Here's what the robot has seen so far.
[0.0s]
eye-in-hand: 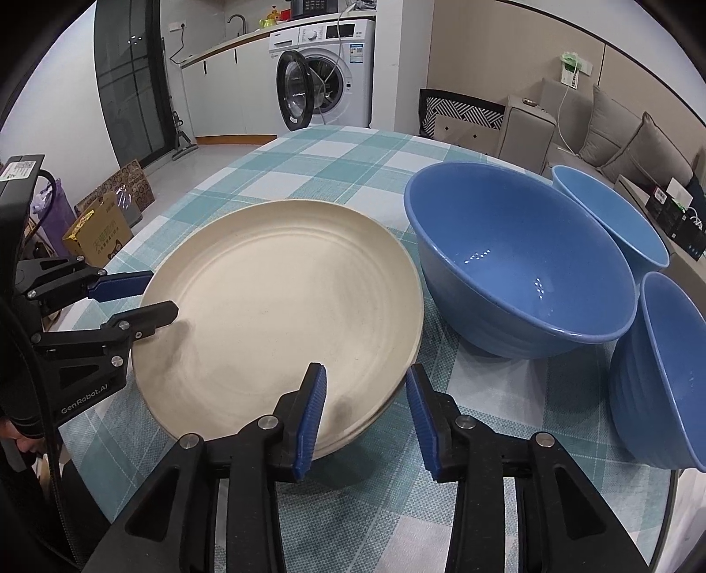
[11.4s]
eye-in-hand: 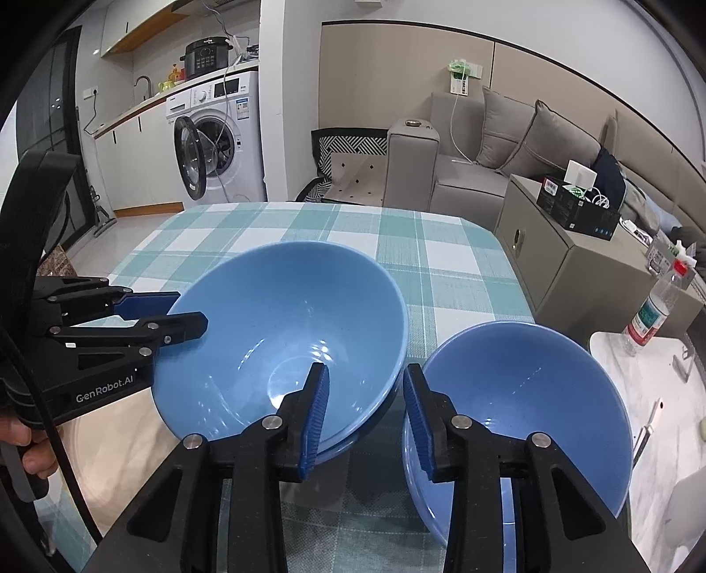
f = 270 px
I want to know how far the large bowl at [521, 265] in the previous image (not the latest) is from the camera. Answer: 20.3 cm.
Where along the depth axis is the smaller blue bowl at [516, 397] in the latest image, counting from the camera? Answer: 18.2 cm.
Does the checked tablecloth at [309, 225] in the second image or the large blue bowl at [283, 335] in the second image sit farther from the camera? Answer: The checked tablecloth.
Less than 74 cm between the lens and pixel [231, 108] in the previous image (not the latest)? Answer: No.
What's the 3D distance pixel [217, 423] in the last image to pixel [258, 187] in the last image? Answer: 139.9 cm.
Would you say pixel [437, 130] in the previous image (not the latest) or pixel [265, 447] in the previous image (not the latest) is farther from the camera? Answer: Pixel [437, 130] in the previous image (not the latest).
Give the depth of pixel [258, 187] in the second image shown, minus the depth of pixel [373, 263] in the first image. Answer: 107.1 cm.
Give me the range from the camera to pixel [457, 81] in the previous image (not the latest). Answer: 116.5 cm.
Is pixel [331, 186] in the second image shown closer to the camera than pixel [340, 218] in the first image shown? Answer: No.
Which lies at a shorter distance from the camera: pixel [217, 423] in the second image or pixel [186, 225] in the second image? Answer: Pixel [217, 423] in the second image.
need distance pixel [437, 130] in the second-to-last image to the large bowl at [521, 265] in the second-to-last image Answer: 172.5 cm.
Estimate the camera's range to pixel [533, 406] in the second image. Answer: 17.5 cm.
